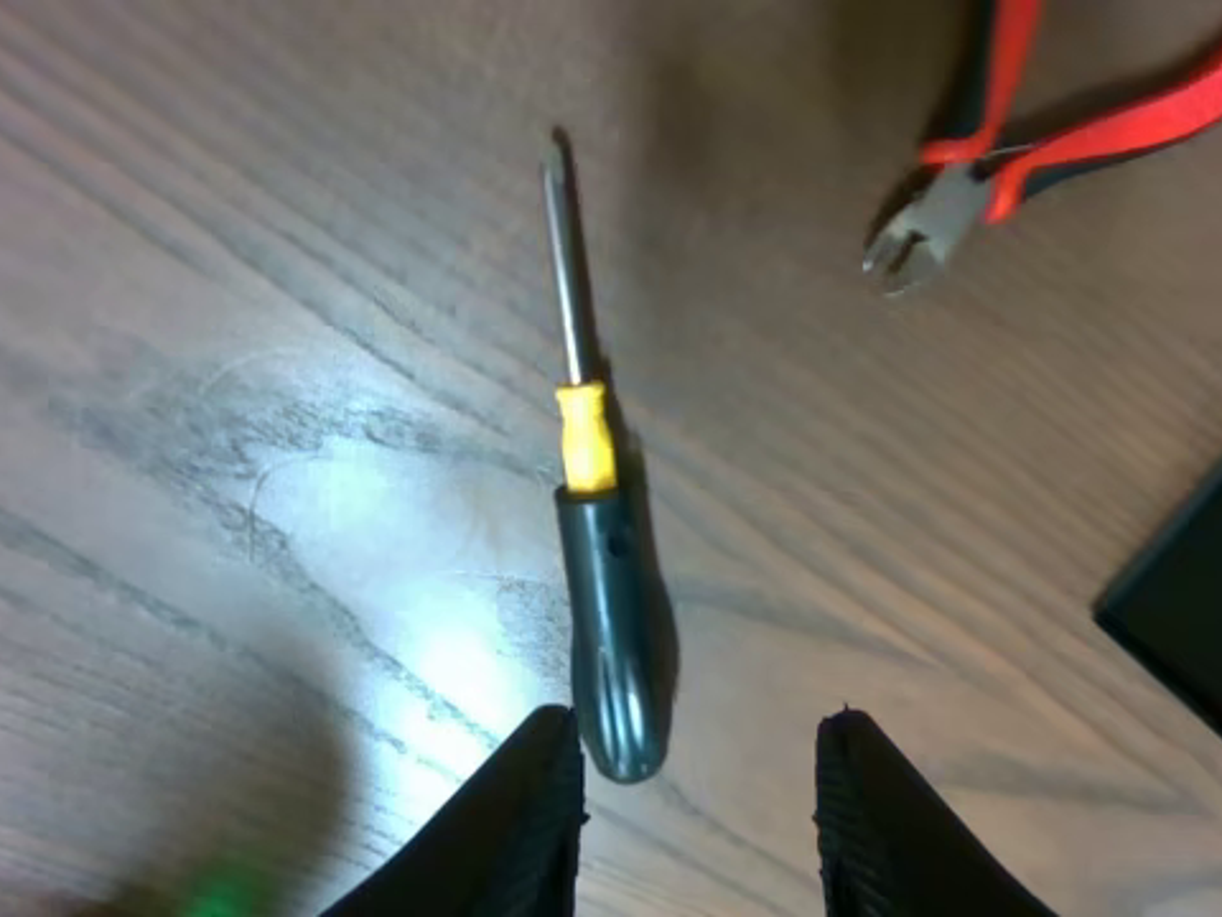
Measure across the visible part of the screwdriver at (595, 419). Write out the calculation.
Real span ≈ 14.2 cm
Endpoints: (572, 160), (627, 779)
Span in pixels = √((627 − 572)² + (779 − 160)²) = 621 px
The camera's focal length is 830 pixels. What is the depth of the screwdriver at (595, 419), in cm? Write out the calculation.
Depth = focal length × real span / span in pixels = 830 × 14.2 / 621 = 19.0 cm
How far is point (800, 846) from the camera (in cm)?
23.7
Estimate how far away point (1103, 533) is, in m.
0.218
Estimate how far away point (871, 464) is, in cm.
20.3
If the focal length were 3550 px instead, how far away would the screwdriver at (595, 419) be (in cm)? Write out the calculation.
Depth = focal length × real span / span in pixels = 3550 × 14.2 / 621 = 81.2 cm
